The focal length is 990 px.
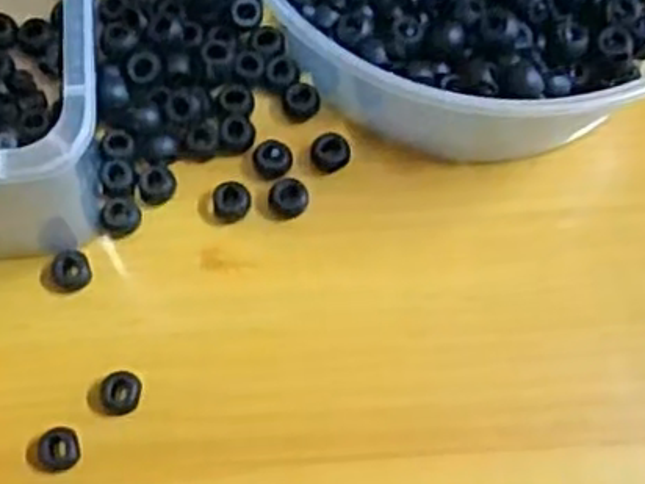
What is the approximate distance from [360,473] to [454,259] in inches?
4.03

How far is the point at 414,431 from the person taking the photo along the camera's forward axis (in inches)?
16.87

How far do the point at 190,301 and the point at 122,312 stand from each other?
3.0 cm

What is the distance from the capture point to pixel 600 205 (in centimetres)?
45.4

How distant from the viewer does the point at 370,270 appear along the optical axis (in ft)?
1.45

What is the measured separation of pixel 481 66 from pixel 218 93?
0.12m

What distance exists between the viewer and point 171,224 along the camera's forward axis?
441 millimetres

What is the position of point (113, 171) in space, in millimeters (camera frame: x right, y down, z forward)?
(-94, -32, 440)

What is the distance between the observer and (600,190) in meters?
0.46

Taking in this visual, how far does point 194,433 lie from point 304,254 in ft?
0.30

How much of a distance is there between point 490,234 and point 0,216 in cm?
22.2

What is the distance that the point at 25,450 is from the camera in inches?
15.91

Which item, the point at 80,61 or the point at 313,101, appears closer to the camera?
the point at 80,61

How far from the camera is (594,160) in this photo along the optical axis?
459mm

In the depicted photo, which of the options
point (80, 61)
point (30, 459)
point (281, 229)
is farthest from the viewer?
point (281, 229)

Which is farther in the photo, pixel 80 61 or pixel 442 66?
pixel 442 66

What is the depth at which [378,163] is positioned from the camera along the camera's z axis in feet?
1.49

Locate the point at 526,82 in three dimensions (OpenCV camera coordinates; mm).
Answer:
(87, -68, 429)

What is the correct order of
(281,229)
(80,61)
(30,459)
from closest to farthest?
(80,61) < (30,459) < (281,229)

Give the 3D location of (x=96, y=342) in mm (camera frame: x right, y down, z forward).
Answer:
(-98, 44, 426)

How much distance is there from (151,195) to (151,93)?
0.05 meters

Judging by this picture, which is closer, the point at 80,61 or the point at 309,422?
the point at 80,61

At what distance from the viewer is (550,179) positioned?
17.94 inches
